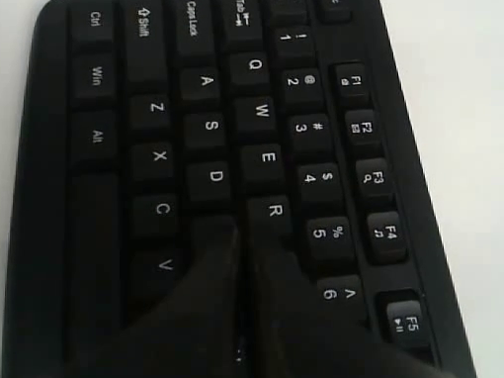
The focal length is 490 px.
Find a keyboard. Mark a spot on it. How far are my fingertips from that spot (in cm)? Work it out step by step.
Where the fingertips would meet: at (244, 285), depth: about 12.0 cm
Keyboard: at (193, 112), depth: about 17.4 cm
Forward = object depth - fingertip depth = 17.4 - 12.0 = 5.4 cm
Right of the fingertips: about -1.8 cm
Down from the fingertips: about -4.7 cm
Straight-line distance = sqrt(forward^2 + right^2 + down^2) = sqrt(5.4^2 + (-1.8)^2 + (-4.7)^2) = 7.4 cm
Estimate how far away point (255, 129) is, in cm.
17.1
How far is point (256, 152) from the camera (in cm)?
16.7
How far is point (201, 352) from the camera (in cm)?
6.2
